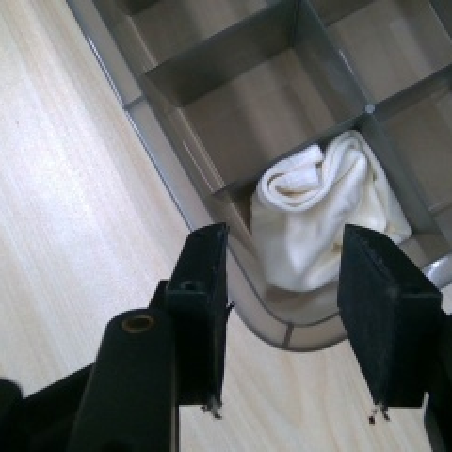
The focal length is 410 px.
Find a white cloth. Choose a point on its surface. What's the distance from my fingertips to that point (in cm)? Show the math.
Where the fingertips would meet: pixel (276, 249), depth ≈ 11.2 cm
White cloth: pixel (322, 191), depth ≈ 16.8 cm
Ahead = object depth − fingertip depth = 16.8 − 11.2 = 5.6 cm
Right of the fingertips ≈ 2.3 cm
Down from the fingertips ≈ -2.1 cm
Distance = √(ahead² + right² + down²) = √(5.6² + 2.3² + (-2.1)²) = 6.4 cm
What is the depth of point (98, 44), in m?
0.142
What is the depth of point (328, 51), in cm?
17.6
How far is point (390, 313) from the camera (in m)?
0.071
